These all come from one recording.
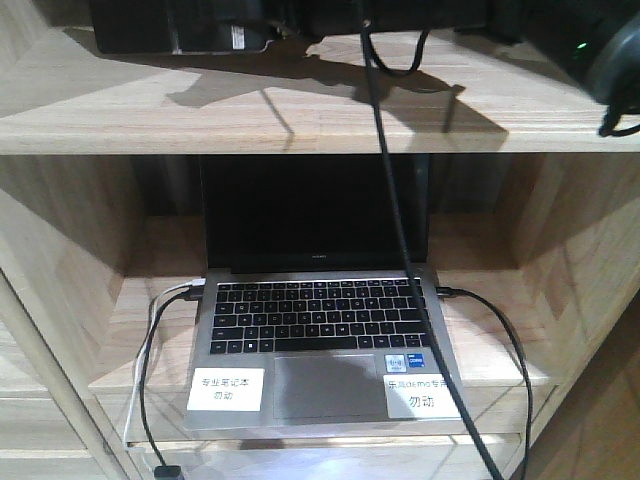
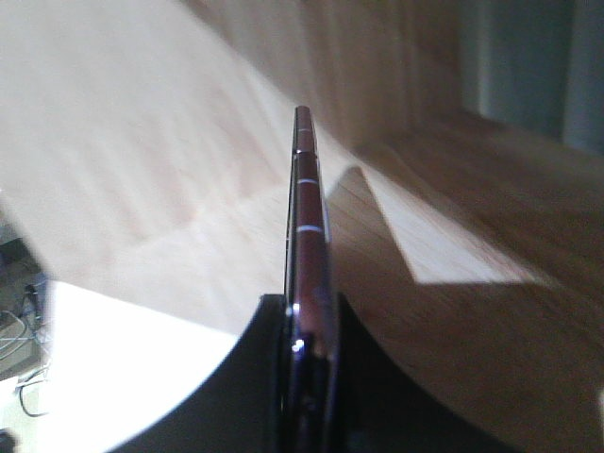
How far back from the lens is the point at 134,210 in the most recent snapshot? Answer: Maybe 27.2 cm.
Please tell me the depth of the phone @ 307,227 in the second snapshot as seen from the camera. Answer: It's roughly 9.9 cm from the lens.
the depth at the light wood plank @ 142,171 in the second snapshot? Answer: Roughly 26.5 cm from the viewpoint.
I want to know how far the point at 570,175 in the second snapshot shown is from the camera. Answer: About 25.4 cm.
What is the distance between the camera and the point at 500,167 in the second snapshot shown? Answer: Its depth is about 27.6 cm.
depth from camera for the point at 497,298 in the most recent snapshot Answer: The depth is 19.8 cm.
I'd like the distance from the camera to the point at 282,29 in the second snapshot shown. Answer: That's 26.5 cm.
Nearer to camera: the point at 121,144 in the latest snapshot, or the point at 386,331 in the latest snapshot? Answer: the point at 386,331 in the latest snapshot
